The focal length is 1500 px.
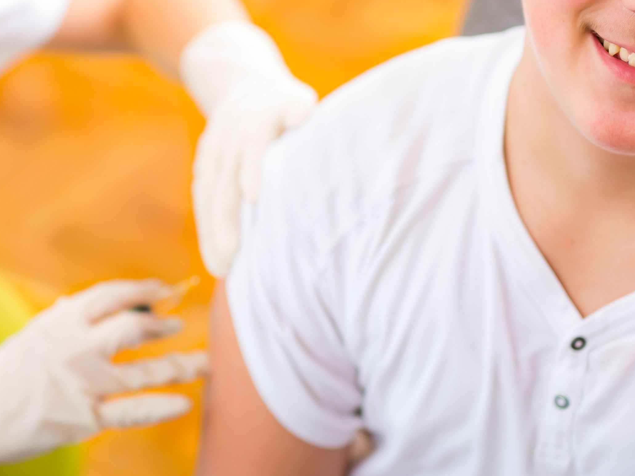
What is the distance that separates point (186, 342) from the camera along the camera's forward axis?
2.21 metres

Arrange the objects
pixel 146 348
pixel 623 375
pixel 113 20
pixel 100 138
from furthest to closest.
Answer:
pixel 100 138
pixel 146 348
pixel 113 20
pixel 623 375

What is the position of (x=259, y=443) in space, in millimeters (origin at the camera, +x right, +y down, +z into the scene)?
(-43, 150, 1106)

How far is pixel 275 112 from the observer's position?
1216 mm

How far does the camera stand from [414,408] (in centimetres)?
106

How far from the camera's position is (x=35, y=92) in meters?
2.61

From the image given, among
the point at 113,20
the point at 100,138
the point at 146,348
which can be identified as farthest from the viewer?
the point at 100,138

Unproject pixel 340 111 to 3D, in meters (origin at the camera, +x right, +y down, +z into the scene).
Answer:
(0.02, -0.09, 1.07)

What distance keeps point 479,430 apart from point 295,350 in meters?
0.14

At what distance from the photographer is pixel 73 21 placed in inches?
59.2

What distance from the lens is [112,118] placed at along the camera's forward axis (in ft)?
8.39

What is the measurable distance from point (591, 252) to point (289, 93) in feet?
1.16

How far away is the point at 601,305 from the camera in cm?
100

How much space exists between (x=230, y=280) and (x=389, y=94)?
19 centimetres

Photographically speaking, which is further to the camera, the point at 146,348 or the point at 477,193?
the point at 146,348

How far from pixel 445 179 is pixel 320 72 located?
5.28 ft

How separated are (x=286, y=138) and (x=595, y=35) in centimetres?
29

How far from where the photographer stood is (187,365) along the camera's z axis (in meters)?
1.21

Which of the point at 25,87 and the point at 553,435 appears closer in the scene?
the point at 553,435

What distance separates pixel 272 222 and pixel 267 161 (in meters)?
0.06

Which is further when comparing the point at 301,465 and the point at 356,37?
the point at 356,37

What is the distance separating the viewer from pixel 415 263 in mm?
1036

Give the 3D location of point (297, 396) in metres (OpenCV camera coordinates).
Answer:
(-0.01, 0.11, 1.08)
